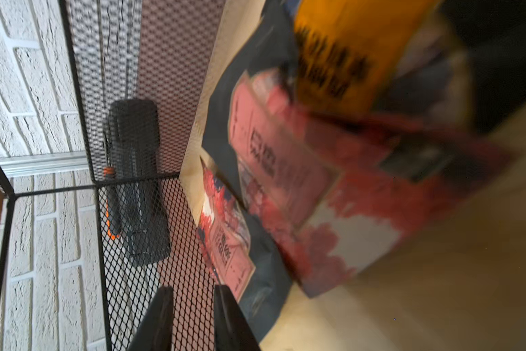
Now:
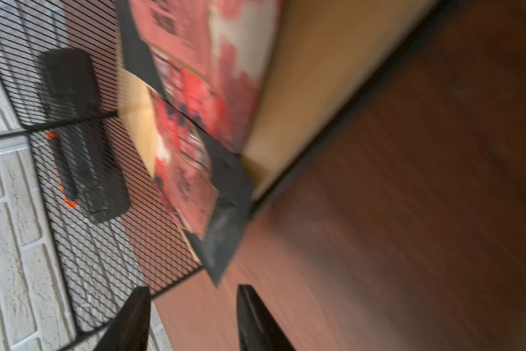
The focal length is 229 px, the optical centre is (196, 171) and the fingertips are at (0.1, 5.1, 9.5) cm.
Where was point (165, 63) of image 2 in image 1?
[249, 176]
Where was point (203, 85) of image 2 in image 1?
[287, 224]
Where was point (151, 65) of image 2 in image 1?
[234, 165]
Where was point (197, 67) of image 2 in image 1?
[285, 210]
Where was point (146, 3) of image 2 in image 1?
[248, 137]
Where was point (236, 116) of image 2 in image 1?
[316, 275]
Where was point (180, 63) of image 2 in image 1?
[266, 190]
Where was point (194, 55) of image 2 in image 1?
[286, 202]
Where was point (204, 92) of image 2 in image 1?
[286, 229]
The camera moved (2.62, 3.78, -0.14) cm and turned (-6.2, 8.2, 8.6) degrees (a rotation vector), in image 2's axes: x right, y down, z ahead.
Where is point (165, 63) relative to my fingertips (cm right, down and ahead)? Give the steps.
Same point in image 1: (249, 176)
Lens distortion: small, but non-square pixels can throw off triangulation
Depth: about 10.6 cm
Right of the camera: about -1.5 cm
Down from the camera: about -4.6 cm
From the fingertips = (right, down, depth) - fingertips = (-1.5, -4.6, 10.6) - (0.1, 5.1, 9.5) = (-1.6, -9.7, 1.1) cm
Between the fingers? no
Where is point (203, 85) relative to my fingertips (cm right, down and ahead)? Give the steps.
Same point in image 1: (287, 224)
Lens distortion: small, but non-square pixels can throw off triangulation
Depth: about 9.3 cm
Right of the camera: about 0.3 cm
Down from the camera: about -3.2 cm
From the fingertips = (right, down, depth) - fingertips = (0.3, -3.2, 9.3) - (0.1, 5.1, 9.5) = (0.2, -8.3, -0.2) cm
Between the fingers? no
